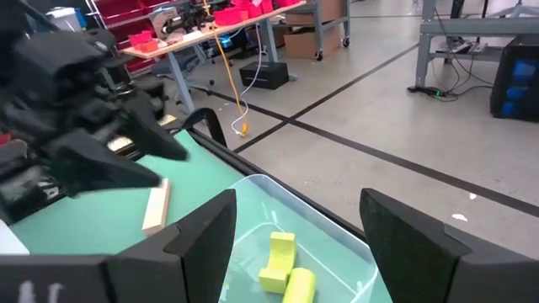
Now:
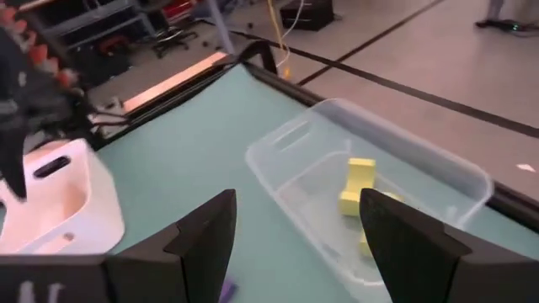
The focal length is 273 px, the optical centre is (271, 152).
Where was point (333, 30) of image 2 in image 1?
[289, 90]
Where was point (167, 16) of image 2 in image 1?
[129, 70]
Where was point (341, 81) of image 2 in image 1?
[295, 136]
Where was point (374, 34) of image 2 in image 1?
[324, 94]
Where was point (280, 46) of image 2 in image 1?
[237, 104]
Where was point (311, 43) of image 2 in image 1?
[268, 100]
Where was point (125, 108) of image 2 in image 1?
hidden
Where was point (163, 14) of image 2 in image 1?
[125, 69]
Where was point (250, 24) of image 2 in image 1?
[211, 81]
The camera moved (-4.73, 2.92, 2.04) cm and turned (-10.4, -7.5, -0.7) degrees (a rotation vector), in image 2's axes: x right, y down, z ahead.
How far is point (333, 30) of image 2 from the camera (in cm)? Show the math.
Match in image 1: (289, 90)
Lens distortion: small
Corrected for the turn = (289, 90) rotated by (10.4, 7.5, 0.7) degrees = (329, 34)
Shift in x = 329 − 333 = -4 px, too small to triangulate
Estimated depth ≈ 258.9 cm
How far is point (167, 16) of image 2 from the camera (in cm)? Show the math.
Match in image 1: (129, 70)
Lens distortion: small
Corrected for the turn = (129, 70) rotated by (10.4, 7.5, 0.7) degrees = (165, 17)
Shift in x = 165 − 167 = -2 px, too small to triangulate
Estimated depth ≈ 355.8 cm
